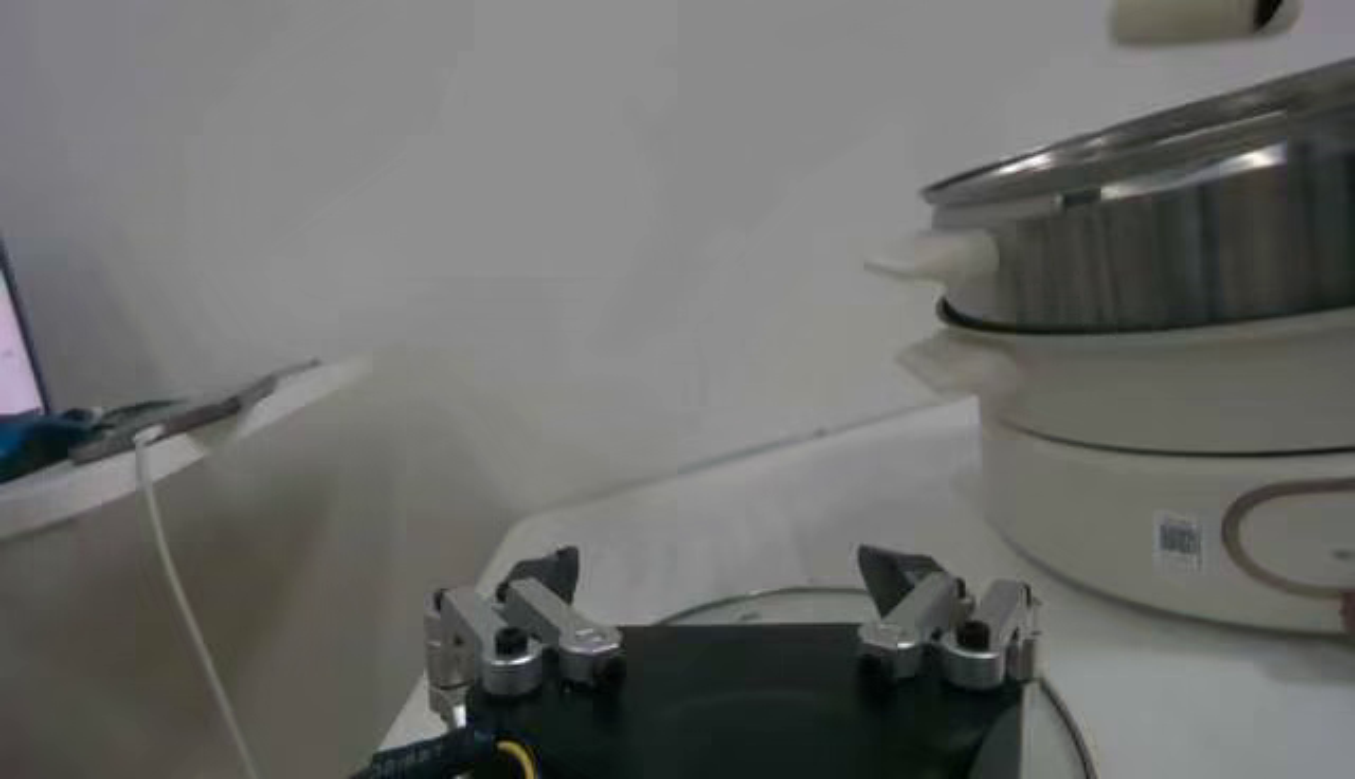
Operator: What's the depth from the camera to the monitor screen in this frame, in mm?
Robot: 609 mm
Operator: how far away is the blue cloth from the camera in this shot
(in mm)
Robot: 403 mm
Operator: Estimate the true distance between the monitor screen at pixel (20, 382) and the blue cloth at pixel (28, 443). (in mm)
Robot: 291 mm
